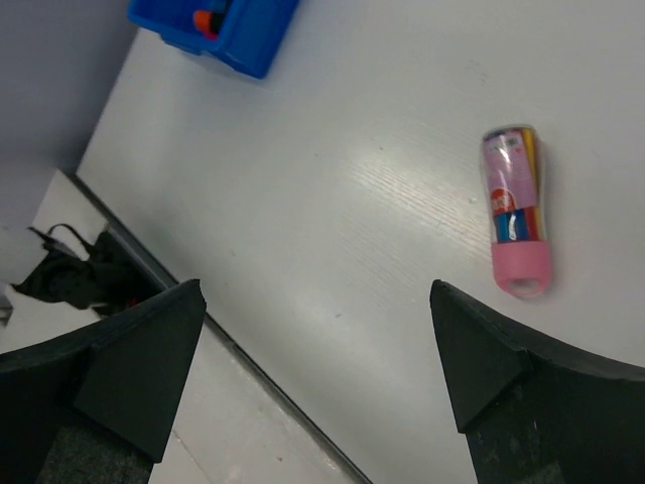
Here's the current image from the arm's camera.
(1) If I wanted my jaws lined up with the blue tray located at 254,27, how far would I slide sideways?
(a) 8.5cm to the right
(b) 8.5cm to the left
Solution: (b) 8.5cm to the left
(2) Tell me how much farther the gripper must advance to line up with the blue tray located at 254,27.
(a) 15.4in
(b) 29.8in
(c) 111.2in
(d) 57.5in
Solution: (a) 15.4in
